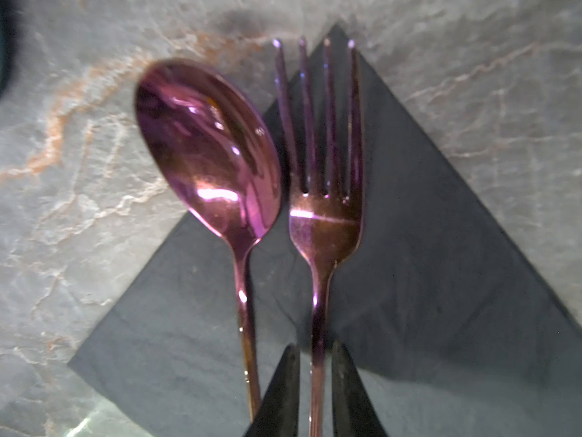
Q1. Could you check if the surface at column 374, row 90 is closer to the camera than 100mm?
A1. yep

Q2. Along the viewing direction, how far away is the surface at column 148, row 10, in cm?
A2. Looks like 8.1cm.

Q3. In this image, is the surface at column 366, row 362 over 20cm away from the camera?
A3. nope

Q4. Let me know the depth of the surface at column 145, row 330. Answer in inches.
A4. It's 5.1in away.

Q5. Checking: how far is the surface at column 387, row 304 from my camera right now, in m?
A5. That's 0.087m.

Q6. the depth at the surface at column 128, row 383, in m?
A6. 0.147m from the camera.

